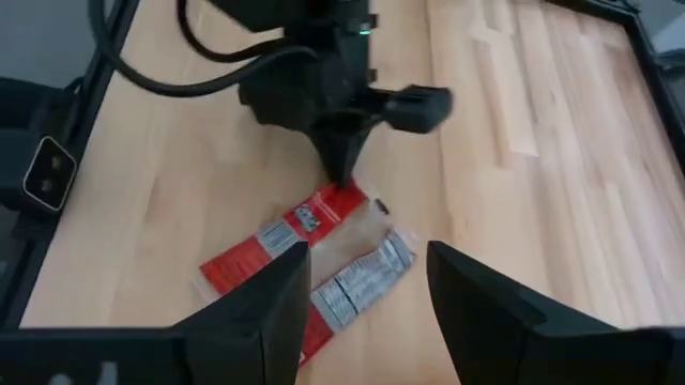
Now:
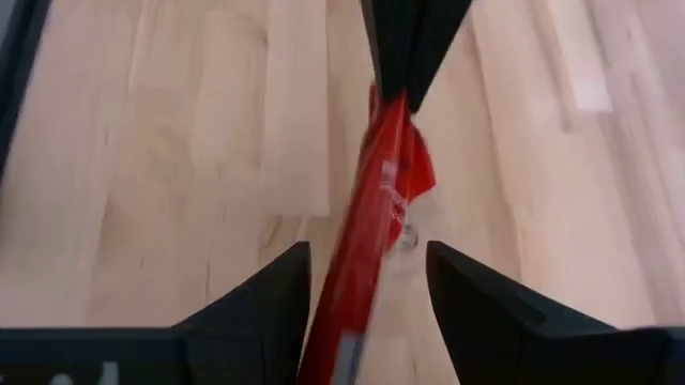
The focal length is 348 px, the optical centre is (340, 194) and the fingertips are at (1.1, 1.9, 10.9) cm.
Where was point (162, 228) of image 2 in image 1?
[192, 205]
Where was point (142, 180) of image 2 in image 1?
[181, 170]
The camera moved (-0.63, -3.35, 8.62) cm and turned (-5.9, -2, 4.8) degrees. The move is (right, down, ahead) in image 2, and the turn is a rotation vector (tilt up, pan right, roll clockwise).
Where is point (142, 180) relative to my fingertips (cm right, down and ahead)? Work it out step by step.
Same point in image 1: (181, 170)
Lens distortion: small
Corrected for the turn = (181, 170) rotated by (5.9, 2, -4.8) degrees = (191, 147)
Shift in x = 191 − 142 = 49 px
Pixels from centre = 191 − 340 = -149 px
Depth = (focal length × move right − pixels from centre × move ahead) / shift = (348 × (-0.63) − (-149) × 8.62) / 49 = (-219.24 − (-1284.38)) / 49 = 1065.14 / 49 = 21.7 cm
Right of the camera = (x − centre x) × depth / focal length = (142 − 340) × 21.7 / 348 = -12.3 cm
Down from the camera = (y − centre y) × depth / focal length = (180 − 194) × 21.7 / 348 = -0.9 cm
From the fingertips = (right, down, depth) − fingertips = (-12.3, -0.9, 21.7) − (1.1, 1.9, 10.9) = (-13.4, -2.8, 10.8) cm
Would closing now pinch that exact spot? no
